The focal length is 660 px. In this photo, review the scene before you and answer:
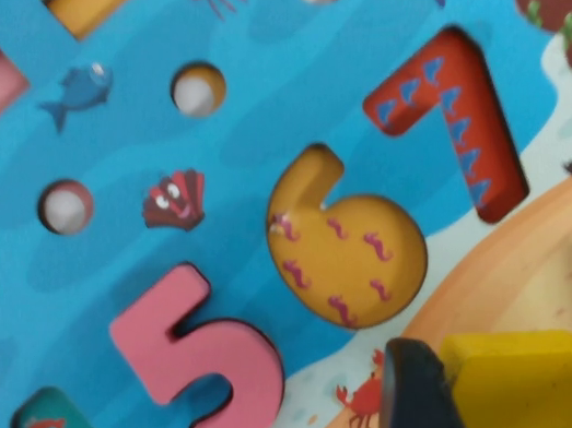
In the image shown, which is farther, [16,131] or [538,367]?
[16,131]

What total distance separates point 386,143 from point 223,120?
0.033 meters

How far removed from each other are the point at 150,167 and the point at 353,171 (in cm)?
4.1

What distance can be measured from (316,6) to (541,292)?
7.2 centimetres

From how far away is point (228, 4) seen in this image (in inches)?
5.37

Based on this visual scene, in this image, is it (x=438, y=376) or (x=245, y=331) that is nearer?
(x=438, y=376)

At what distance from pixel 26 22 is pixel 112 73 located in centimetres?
2.1

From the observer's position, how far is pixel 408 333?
13.2 cm

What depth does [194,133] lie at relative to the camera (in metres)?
0.135

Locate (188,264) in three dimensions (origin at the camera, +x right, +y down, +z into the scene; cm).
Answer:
(-1.9, 1.0, 13.1)

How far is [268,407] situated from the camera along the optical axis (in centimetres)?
12.5

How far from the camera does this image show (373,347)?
0.132 metres

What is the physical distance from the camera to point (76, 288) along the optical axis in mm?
134

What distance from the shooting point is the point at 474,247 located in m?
0.133

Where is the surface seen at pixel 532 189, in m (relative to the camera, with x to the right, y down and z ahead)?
(0.049, -0.005, 0.134)

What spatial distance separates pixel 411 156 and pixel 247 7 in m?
0.045

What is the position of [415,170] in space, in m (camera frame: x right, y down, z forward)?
(0.026, -0.009, 0.134)

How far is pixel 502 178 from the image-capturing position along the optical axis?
5.29 inches

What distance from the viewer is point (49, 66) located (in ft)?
0.452

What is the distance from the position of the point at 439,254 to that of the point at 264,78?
0.050 metres

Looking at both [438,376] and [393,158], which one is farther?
[393,158]
